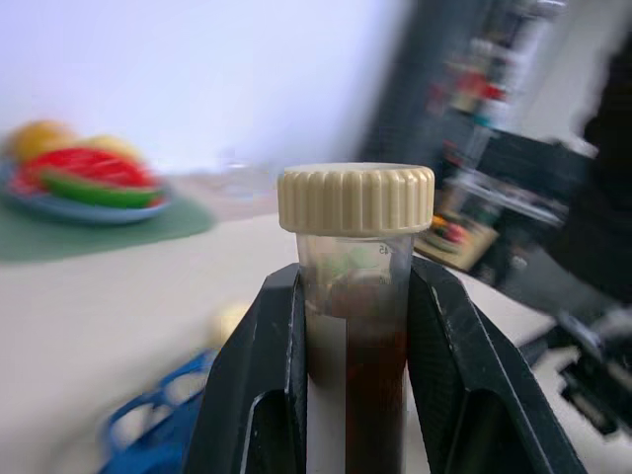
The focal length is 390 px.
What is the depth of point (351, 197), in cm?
7.3
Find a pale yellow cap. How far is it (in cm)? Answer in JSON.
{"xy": [343, 199], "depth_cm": 7.3}
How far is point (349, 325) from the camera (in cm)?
8.0
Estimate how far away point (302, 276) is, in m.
0.086
